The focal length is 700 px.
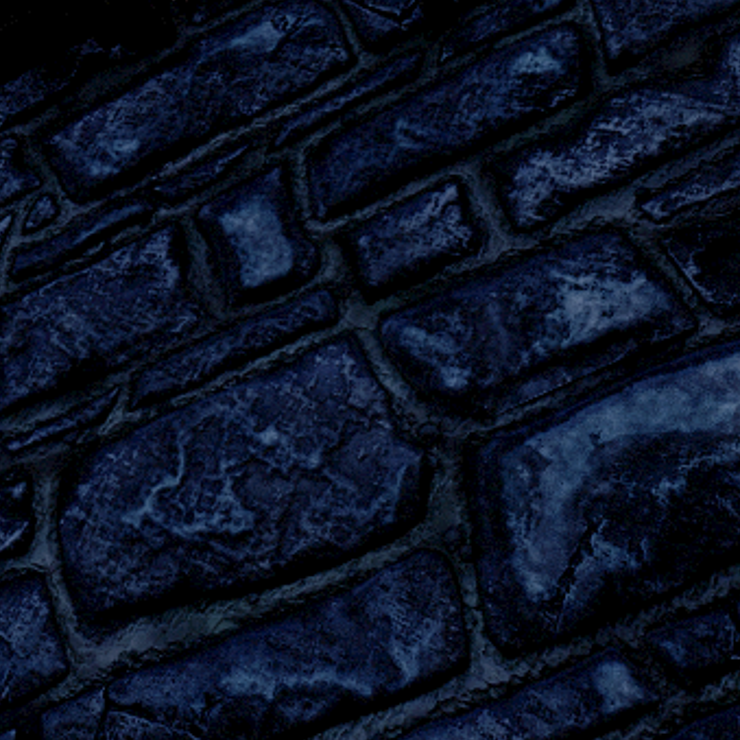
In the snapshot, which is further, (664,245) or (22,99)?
(22,99)

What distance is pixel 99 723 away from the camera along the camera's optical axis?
7.64 feet

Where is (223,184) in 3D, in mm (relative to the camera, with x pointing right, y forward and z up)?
(-541, 2533, 695)

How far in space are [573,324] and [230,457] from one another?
1.16 metres

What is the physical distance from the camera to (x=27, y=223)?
9.06ft

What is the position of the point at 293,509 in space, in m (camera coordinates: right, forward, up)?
(-0.23, 2.26, -0.40)

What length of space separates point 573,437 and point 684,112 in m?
1.09

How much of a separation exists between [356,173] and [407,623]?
4.66 feet

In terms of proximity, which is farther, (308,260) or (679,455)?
(308,260)

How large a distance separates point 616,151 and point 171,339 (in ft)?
5.35

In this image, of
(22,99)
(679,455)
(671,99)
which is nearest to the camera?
(679,455)

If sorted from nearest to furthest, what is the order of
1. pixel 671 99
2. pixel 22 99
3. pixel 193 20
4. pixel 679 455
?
pixel 679 455 → pixel 671 99 → pixel 193 20 → pixel 22 99

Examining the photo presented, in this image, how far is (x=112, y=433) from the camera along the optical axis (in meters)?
2.49

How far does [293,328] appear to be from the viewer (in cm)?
236

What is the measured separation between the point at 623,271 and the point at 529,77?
76 centimetres

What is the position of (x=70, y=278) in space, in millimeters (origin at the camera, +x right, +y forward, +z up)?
(-1115, 2652, 360)

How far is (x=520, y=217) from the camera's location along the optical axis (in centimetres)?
219

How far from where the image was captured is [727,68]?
206cm

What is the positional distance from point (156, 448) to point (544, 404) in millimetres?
1276

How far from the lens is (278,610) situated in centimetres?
222

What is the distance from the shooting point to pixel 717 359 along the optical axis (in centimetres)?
196

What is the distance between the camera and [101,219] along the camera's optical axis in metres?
2.66
